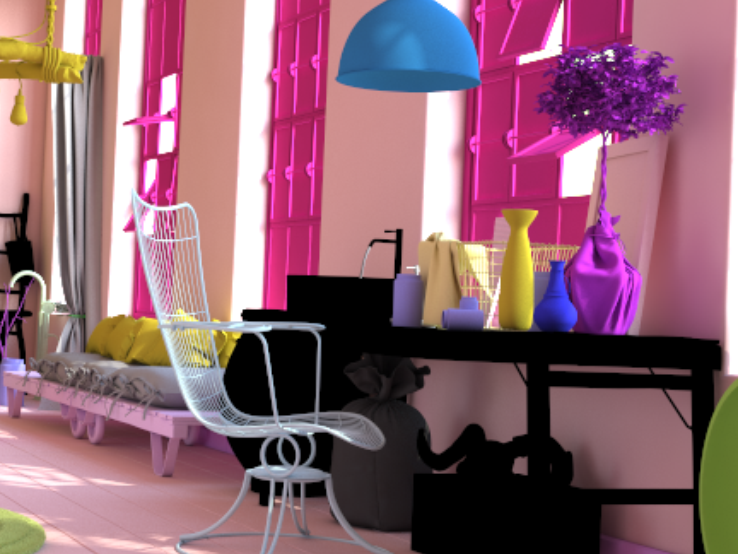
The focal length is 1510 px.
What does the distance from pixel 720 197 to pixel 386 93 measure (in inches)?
97.5

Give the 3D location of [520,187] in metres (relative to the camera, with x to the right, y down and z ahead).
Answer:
(0.63, -0.38, 6.45)

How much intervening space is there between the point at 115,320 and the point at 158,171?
166cm

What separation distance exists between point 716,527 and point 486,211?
7.85 feet

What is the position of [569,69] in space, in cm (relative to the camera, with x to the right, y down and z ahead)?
(63, -66, 488)

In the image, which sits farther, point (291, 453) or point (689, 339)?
point (291, 453)

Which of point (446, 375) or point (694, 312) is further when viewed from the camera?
point (446, 375)

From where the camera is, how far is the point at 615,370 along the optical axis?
5.41 metres

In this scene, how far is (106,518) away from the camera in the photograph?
230 inches

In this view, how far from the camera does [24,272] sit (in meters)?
12.2

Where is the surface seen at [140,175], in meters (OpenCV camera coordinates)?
(-1.71, -0.76, 11.24)

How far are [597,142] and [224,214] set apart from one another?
4.96 meters

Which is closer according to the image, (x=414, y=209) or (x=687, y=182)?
(x=687, y=182)

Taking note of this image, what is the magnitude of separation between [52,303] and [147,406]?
485cm

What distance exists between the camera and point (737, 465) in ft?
15.1

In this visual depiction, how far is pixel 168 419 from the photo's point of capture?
23.8ft

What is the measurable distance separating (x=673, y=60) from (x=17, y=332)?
8.68 meters

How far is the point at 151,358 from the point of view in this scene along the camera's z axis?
8601 millimetres

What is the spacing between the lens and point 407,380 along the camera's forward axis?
606cm

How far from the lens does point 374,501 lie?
5.93 meters

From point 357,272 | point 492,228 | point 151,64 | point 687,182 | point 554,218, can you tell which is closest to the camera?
point 687,182

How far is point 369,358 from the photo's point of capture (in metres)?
6.06

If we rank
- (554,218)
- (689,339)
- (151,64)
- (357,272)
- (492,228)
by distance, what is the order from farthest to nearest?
(151,64) > (357,272) > (492,228) > (554,218) > (689,339)
